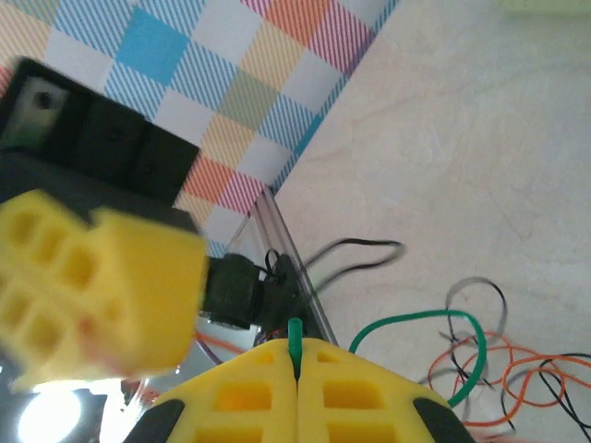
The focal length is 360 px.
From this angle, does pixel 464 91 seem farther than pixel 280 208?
No

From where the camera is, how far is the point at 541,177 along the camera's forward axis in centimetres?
29.4

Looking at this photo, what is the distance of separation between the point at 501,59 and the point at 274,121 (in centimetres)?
40.8

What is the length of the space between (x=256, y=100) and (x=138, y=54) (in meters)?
0.203

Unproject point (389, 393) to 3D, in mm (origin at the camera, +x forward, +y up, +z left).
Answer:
(65, -31, -18)

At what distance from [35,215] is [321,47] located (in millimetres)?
635

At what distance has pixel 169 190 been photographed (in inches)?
6.04

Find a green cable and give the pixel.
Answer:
(434,316)

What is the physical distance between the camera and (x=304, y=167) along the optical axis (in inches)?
25.43

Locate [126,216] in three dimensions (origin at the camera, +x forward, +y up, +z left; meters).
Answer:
(0.092, 0.002, 0.042)

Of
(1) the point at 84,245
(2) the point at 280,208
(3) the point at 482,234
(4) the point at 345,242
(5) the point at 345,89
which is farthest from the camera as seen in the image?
(2) the point at 280,208

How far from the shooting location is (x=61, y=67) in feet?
1.821

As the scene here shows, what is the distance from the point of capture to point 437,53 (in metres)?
0.451

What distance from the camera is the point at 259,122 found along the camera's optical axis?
2.240 feet

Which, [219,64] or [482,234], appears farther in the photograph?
[219,64]

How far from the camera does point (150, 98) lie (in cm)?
61.2

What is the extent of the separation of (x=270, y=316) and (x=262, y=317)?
1.0 centimetres

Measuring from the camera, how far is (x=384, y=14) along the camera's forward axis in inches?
24.99
